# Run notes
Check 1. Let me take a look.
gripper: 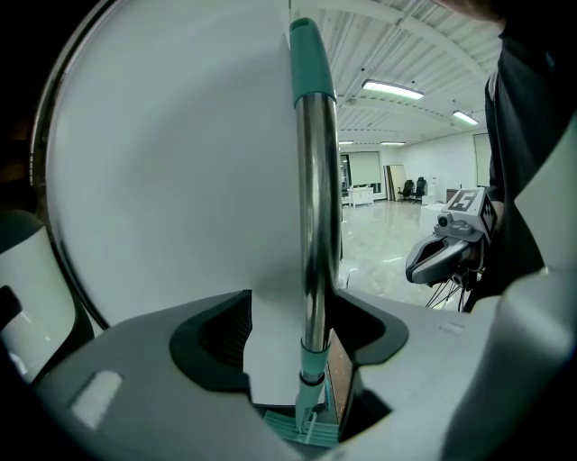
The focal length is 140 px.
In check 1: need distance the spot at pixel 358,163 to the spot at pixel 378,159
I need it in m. 1.0 m
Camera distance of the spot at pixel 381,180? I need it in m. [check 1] 4.9 m
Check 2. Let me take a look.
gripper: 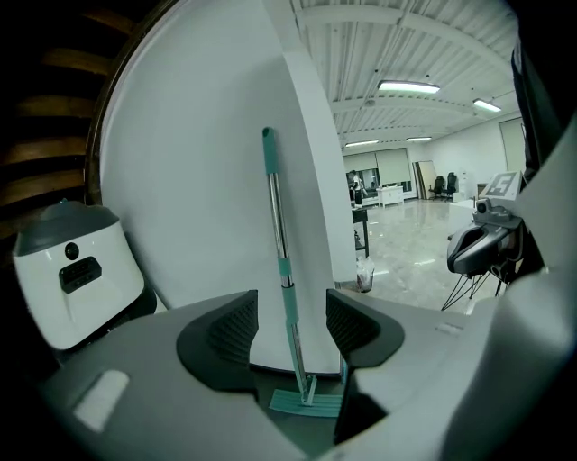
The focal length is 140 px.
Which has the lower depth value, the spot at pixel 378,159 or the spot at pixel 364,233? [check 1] the spot at pixel 364,233
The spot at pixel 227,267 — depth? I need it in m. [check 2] 0.3 m
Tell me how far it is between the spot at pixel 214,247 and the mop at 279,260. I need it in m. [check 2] 0.2 m
